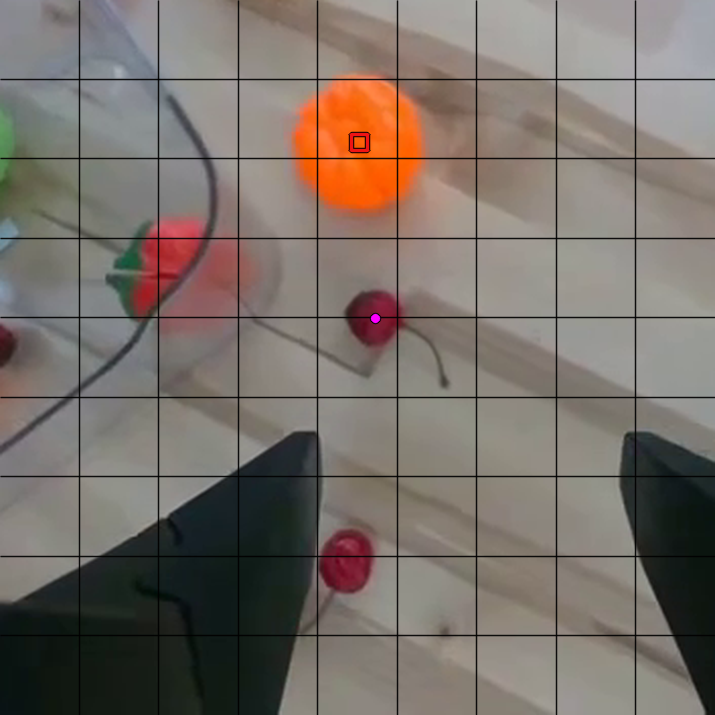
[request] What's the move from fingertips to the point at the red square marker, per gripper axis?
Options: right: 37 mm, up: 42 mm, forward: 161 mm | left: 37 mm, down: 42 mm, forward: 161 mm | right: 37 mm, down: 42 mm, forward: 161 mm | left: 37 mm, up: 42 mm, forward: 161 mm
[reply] left: 37 mm, up: 42 mm, forward: 161 mm
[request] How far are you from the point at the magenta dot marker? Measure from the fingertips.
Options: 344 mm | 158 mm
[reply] 158 mm
